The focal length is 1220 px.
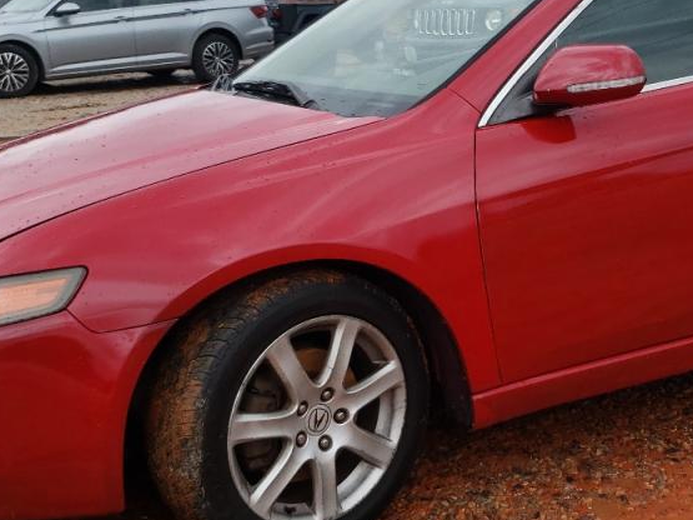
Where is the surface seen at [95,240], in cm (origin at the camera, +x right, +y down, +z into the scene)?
(-57, -4, 287)

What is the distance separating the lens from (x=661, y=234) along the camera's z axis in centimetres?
329

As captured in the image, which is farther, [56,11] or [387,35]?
[56,11]

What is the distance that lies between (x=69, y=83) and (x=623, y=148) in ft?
47.7

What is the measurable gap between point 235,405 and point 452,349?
591mm

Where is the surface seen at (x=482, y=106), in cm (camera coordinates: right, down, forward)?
(36, -40, 318)

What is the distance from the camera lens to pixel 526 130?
3.17m

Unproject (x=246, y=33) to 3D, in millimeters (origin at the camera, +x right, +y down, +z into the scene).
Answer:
(-1305, -3017, 16475)

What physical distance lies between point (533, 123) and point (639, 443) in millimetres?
1131

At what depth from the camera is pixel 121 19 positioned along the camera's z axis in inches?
624

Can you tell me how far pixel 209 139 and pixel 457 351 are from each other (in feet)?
2.83

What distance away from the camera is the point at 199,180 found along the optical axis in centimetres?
301

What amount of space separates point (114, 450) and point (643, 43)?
5.93 ft

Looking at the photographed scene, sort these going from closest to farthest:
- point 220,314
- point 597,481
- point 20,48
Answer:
point 220,314, point 597,481, point 20,48

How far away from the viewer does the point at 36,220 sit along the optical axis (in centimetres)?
295

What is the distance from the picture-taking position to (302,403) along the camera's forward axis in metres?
3.01

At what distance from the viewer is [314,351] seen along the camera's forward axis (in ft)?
10.0

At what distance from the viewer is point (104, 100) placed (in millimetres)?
14471

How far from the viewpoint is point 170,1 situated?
53.2 feet

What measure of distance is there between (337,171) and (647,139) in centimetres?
87

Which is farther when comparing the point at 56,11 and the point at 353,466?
the point at 56,11

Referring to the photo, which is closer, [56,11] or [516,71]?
[516,71]

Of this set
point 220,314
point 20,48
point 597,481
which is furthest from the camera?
point 20,48
